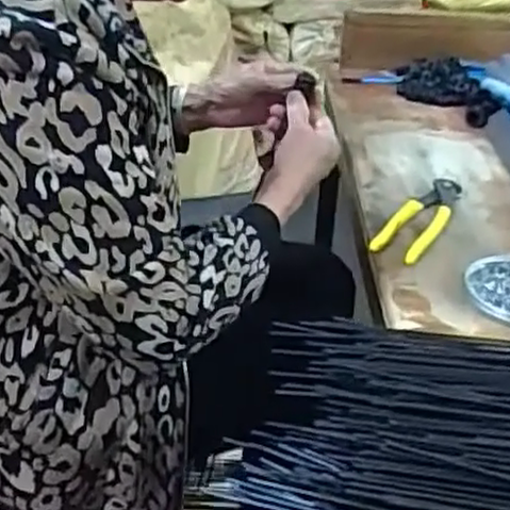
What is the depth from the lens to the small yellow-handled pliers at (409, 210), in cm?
75.0
